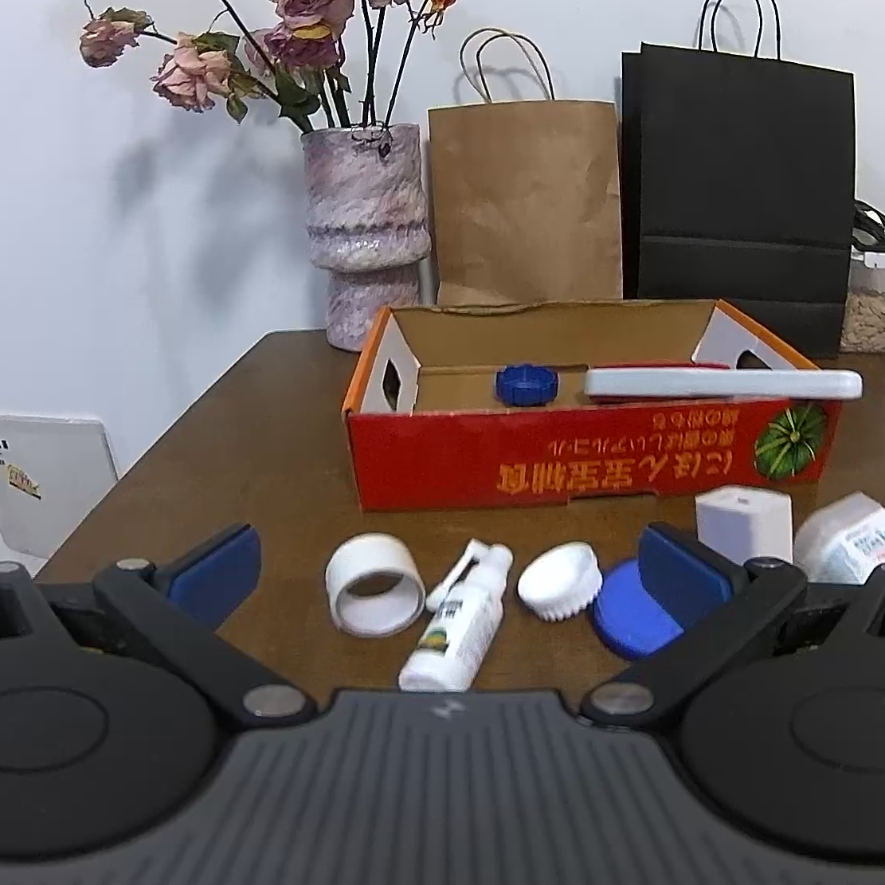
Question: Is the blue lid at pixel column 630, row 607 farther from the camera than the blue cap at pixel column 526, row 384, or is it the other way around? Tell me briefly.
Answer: The blue cap is further.

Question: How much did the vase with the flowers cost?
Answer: I can't tell the vase's price from this photo.

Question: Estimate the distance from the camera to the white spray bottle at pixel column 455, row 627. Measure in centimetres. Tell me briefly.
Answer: Estimated at 24.0 cm.

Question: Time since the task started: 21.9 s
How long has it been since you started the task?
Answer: 21.9 seconds.

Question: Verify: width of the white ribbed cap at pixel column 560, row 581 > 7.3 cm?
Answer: no

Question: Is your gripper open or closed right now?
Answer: My gripper is open.

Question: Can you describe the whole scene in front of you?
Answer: I see a brown table with a red open box on it, holding a blue cap-like piece and with a long white object resting across its edge. Small white and blue items, including a white bottle and a white ring, lie in front of the box. Behind it stand a vase of flowers, a brown paper bag and a black bag against a pale wall.

